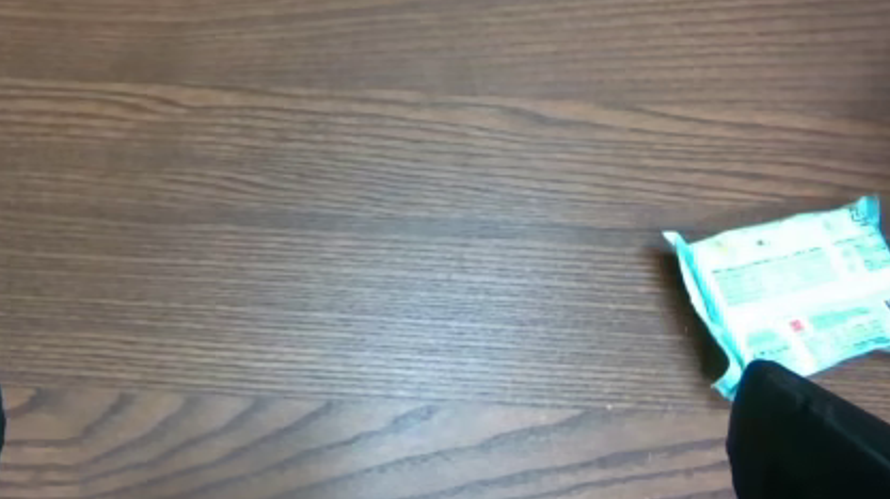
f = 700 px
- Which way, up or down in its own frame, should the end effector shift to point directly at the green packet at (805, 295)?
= down
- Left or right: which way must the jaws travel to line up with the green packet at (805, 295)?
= right
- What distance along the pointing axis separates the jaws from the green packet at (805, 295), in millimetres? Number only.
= 199
